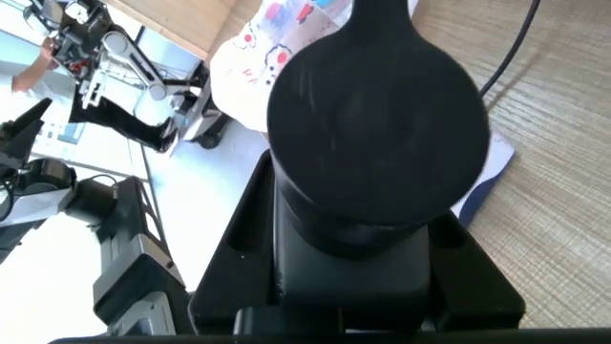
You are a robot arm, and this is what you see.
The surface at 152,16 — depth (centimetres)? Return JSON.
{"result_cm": 67.5}
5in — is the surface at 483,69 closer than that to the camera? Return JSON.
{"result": false}
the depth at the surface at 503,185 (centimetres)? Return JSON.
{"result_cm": 24.1}
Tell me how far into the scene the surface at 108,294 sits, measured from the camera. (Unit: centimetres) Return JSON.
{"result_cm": 50.0}
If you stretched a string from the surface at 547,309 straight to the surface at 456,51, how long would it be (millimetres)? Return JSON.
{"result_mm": 230}
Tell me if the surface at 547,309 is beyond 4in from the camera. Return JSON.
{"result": true}
